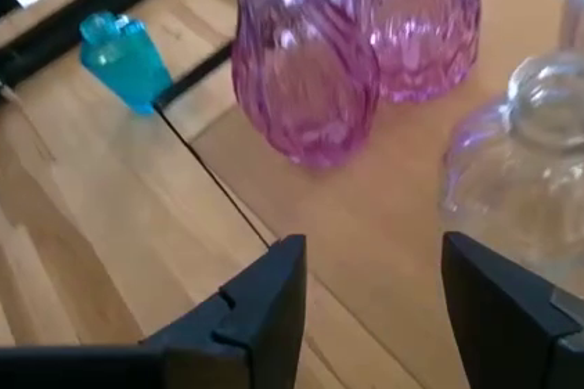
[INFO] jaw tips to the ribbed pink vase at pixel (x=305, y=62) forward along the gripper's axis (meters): 0.075
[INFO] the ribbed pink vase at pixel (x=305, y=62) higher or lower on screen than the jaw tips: higher
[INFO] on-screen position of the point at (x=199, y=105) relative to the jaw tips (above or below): above
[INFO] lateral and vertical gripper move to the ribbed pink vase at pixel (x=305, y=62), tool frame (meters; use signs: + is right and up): [-0.021, 0.036]
